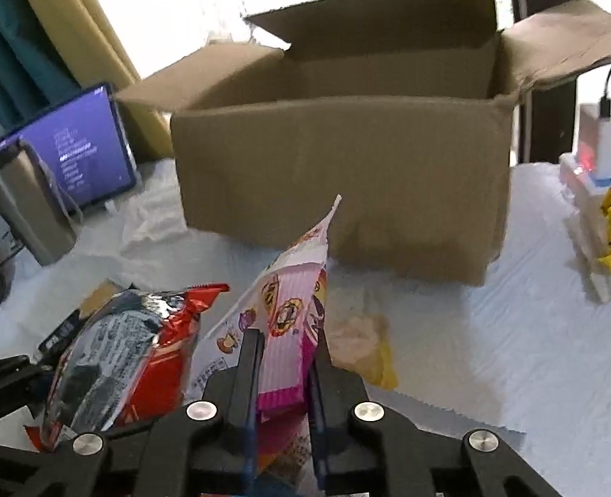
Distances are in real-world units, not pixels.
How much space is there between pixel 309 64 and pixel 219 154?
243mm

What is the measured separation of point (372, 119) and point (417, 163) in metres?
0.038

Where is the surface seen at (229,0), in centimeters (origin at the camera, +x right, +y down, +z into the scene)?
(-36.6, -125.3, 156.8)

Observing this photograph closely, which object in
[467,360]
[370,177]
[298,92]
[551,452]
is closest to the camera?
[551,452]

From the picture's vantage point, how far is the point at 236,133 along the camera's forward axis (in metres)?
0.271

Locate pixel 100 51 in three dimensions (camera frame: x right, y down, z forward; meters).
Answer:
(-0.280, -0.273, 0.408)

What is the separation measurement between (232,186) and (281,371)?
22.1cm

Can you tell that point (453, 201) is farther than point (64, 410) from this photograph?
Yes

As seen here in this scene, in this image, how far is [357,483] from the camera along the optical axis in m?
0.064

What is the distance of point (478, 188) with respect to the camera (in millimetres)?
204

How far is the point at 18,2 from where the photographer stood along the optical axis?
0.344m

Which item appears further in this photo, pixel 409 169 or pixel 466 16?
pixel 466 16

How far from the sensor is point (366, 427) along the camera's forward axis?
0.071 metres

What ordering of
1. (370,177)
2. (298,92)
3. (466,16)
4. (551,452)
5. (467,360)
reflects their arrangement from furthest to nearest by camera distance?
(298,92), (466,16), (370,177), (467,360), (551,452)

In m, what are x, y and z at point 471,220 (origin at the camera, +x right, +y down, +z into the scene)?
(0.102, -0.017, 0.213)

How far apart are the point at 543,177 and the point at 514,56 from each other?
0.141m

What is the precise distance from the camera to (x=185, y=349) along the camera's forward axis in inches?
6.78

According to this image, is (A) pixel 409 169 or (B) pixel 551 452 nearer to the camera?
(B) pixel 551 452

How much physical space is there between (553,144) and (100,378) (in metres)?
0.516

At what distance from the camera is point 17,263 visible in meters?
0.435

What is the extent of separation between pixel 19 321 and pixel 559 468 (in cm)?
50.9

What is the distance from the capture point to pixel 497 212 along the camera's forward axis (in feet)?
0.692

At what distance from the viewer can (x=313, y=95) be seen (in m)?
0.475
